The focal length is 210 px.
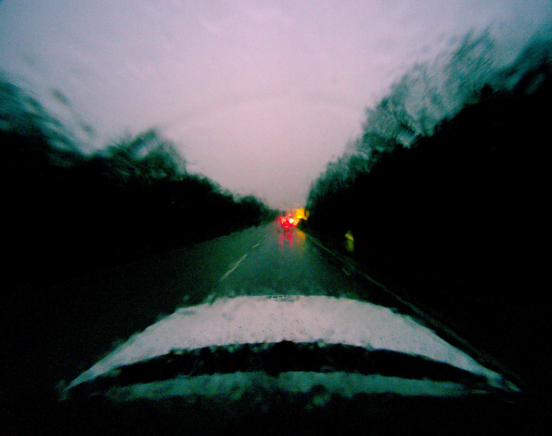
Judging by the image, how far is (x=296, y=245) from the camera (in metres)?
57.4

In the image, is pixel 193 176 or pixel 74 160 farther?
pixel 193 176

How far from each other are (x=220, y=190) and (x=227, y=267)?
28938 mm

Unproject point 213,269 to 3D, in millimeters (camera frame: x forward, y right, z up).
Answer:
(6299, -2040, -1580)

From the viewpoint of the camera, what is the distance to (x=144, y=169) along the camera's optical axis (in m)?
16.5

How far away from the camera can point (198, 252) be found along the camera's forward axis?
957 centimetres

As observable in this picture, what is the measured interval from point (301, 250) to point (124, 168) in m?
46.6

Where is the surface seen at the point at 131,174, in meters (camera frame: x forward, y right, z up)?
(15.09, -10.85, 3.02)

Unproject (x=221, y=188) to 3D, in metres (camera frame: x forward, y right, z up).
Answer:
(35.94, -10.19, 4.91)

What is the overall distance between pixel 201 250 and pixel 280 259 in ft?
15.5

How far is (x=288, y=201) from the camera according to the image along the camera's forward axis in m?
58.0

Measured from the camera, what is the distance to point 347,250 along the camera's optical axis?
9130mm

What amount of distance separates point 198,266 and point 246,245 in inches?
193

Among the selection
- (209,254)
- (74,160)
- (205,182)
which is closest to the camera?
(209,254)

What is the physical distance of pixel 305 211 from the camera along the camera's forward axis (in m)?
57.5

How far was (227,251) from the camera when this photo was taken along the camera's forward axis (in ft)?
32.1

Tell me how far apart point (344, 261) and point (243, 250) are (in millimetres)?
4858

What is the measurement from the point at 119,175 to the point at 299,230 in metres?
46.4

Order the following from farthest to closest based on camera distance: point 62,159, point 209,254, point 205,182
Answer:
1. point 205,182
2. point 62,159
3. point 209,254

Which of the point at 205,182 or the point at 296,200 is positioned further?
the point at 296,200

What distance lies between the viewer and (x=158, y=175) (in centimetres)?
1974

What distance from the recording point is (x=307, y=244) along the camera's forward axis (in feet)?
188
